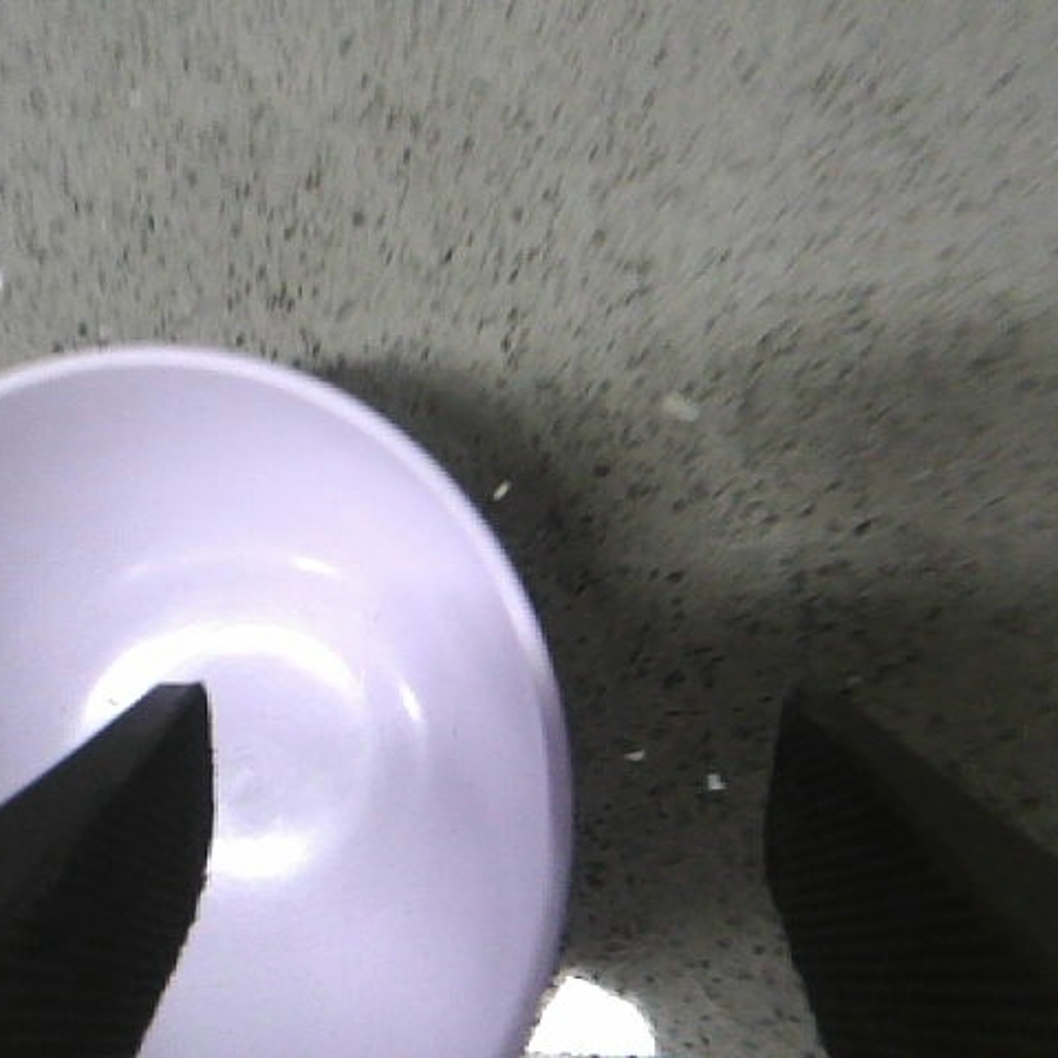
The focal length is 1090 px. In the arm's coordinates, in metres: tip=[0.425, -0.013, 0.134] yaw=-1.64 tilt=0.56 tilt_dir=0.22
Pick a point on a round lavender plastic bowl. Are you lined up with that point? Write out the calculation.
Round lavender plastic bowl: pixel (115, 523)
Where the gripper would land: (527, 754)
Error right in the picture ≈ -0.078 m
Error up in the picture ≈ 0.036 m
Picture right, in the arm's axes = (cos(yaw), sin(yaw)) = (cos(-1.64), sin(-1.64)) = (-0.069, -0.998)
Picture up, in the arm's axes = (-sin(yaw), cos(yaw)) = (0.998, -0.069)
Move = error right * picture right + error up * picture up = -0.078 * (-0.069, -0.998) + 0.036 * (0.998, -0.069) = (0.041, 0.075) m
Goal = tip + move = (0.425, -0.013) + (0.041, 0.075) = (0.466, 0.062) m
Distance to move = sqrt(0.041^2 + 0.075^2) = 0.085 m
Lined up (within 0.02 m)? 0.085 >= 0.02, so no
